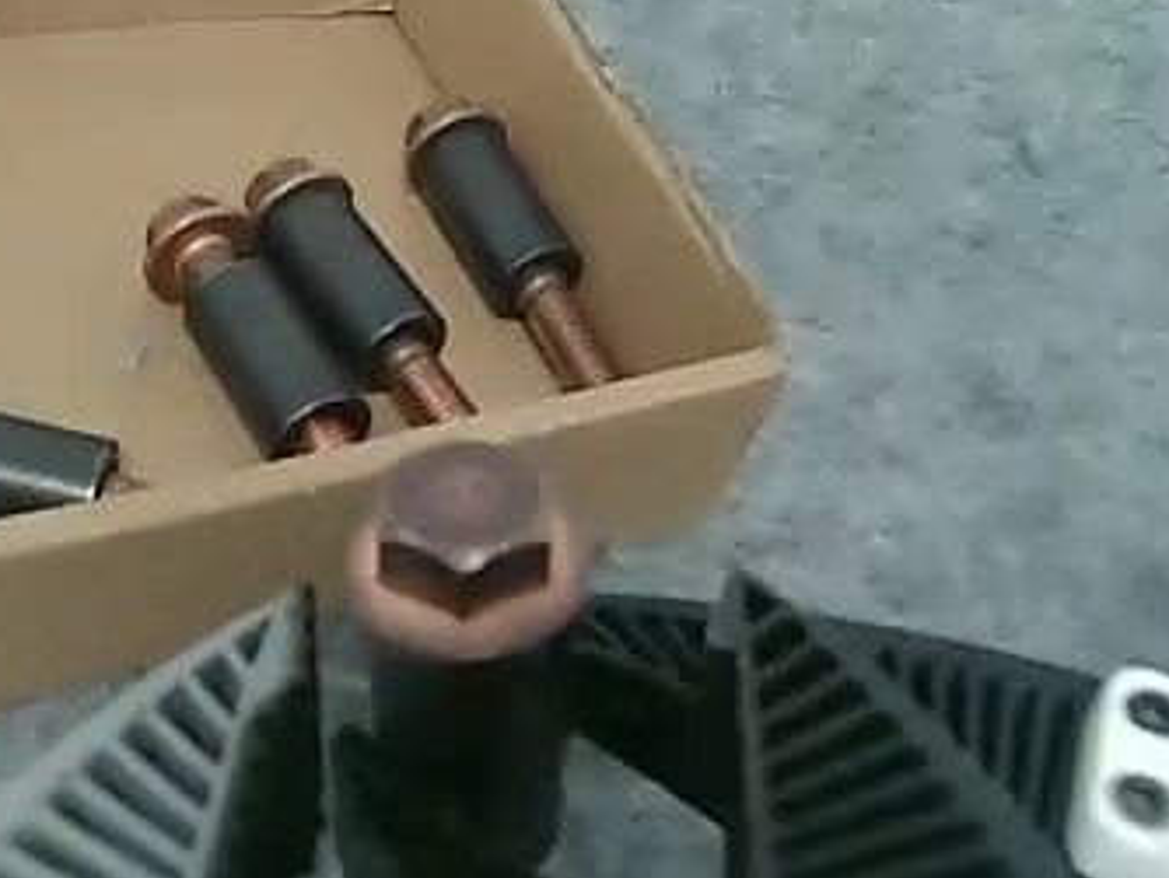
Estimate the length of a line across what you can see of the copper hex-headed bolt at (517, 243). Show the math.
True size ≈ 1.8 cm
Endpoints: (469, 272), (556, 221)
Size in pixels = √((556 - 469)² + (272 - 221)²) = 101 px
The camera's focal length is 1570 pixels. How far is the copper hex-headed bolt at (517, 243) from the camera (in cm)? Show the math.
Distance from the camera = focal length · true size / size in pixels = 1570 · 1.8 / 101 = 28.0 cm
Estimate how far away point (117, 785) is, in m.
0.10
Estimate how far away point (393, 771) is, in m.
0.14
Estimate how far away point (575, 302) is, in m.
0.28
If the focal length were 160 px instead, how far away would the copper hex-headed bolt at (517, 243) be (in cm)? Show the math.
Distance from the camera = focal length · true size / size in pixels = 160 · 1.8 / 101 = 2.9 cm
